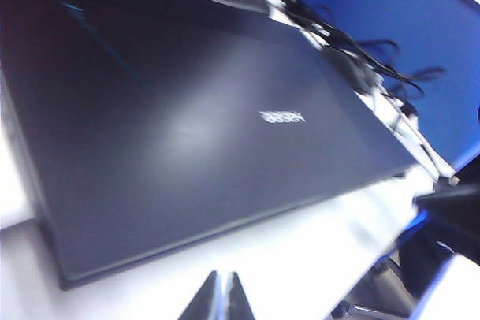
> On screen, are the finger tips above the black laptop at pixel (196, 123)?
no
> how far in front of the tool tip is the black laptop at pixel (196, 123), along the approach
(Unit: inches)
around 5.5 inches
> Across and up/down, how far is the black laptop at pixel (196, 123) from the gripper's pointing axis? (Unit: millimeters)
left by 33 millimeters, down by 28 millimeters
